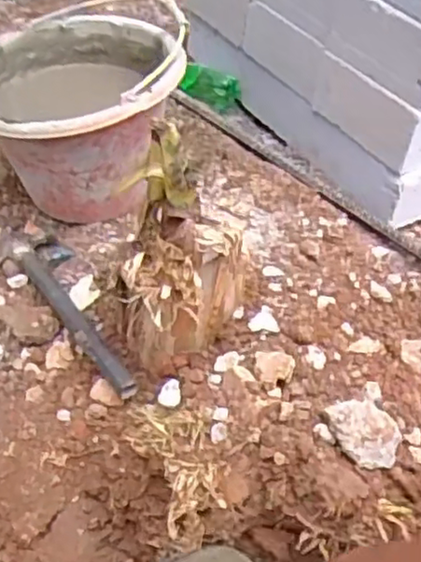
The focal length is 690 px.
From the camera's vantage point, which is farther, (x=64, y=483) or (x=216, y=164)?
(x=216, y=164)

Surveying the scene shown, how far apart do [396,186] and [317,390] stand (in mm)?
356

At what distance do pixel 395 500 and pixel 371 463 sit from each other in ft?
0.140

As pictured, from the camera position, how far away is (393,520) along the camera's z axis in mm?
695

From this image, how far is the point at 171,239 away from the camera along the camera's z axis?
0.715m

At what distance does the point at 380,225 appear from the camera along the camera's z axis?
3.232ft

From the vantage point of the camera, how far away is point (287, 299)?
84.9 centimetres

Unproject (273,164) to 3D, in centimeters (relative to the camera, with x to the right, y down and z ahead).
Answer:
(10.1, -18.6, 109.8)

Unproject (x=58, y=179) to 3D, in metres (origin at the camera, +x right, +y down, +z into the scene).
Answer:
(-0.193, -0.128, 0.867)

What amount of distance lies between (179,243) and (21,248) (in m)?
0.293

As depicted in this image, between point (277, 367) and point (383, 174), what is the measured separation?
0.385m

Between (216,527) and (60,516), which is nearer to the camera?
(216,527)

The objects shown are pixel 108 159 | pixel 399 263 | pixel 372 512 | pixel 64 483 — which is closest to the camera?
pixel 372 512

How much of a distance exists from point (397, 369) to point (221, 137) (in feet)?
1.678

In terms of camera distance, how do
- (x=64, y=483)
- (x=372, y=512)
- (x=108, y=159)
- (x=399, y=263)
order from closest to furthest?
(x=372, y=512) < (x=64, y=483) < (x=108, y=159) < (x=399, y=263)

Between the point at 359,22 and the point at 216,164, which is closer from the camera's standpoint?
the point at 359,22

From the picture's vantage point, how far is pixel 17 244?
0.908 metres

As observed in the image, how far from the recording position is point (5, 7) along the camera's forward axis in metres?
2.199

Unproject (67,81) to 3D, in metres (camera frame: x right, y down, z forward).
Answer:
(-0.202, -0.281, 0.965)

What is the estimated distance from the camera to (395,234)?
991 mm

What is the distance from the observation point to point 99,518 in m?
0.795

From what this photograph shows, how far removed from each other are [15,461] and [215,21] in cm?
81.5

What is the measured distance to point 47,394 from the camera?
0.814 m
